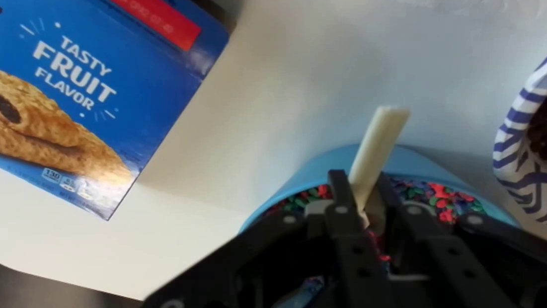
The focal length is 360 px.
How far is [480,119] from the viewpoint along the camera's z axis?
0.706 ft

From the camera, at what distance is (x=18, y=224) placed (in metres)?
0.348

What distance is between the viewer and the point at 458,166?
23.9cm

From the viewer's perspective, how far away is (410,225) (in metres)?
0.116

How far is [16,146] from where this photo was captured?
221 mm

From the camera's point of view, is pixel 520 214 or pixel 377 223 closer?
pixel 377 223

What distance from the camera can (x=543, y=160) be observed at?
0.727 feet

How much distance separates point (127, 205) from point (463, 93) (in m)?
0.265

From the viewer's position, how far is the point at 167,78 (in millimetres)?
181

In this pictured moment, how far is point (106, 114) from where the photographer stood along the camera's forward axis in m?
0.199

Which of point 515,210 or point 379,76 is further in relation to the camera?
point 515,210

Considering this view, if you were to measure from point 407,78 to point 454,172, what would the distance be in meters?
0.081

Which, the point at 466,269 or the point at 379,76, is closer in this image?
the point at 466,269

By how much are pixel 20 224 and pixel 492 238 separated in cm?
38.7

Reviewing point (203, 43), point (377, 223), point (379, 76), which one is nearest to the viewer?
point (377, 223)

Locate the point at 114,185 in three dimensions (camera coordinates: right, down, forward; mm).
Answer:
(-100, 20, 234)

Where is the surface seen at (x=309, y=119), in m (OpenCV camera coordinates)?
(0.023, -0.022, 0.232)

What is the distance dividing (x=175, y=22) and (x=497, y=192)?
9.11 inches

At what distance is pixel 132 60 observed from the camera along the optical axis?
17.7 centimetres

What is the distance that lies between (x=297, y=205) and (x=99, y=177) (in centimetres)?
12.5

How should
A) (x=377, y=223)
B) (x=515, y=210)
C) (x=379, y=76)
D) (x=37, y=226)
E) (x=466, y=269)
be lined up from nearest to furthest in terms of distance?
(x=466, y=269) < (x=377, y=223) < (x=379, y=76) < (x=515, y=210) < (x=37, y=226)

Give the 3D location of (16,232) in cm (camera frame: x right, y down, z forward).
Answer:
(-24.4, 7.5, 35.7)
